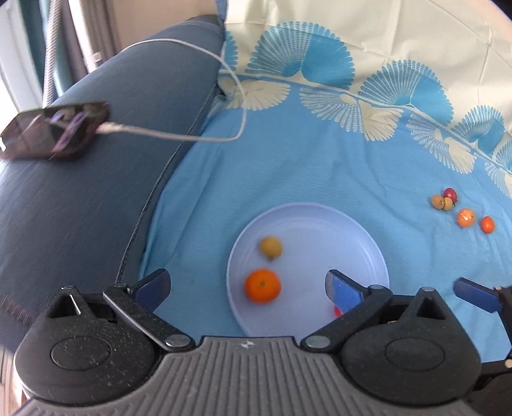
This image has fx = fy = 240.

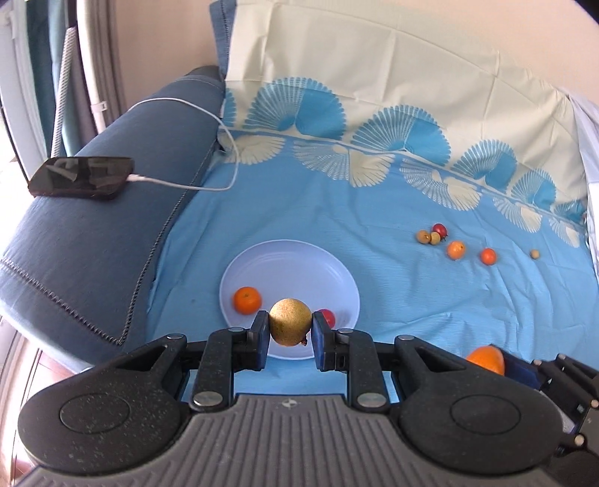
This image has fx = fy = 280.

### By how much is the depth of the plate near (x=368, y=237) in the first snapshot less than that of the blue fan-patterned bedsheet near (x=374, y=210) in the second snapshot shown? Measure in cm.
27.2 cm.

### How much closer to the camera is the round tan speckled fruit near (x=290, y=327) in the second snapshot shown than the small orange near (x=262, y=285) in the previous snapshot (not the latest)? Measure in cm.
10.2 cm.

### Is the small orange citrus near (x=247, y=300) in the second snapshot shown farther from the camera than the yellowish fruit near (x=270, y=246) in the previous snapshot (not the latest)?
Yes.

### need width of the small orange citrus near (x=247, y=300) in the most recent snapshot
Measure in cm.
3.9 cm.

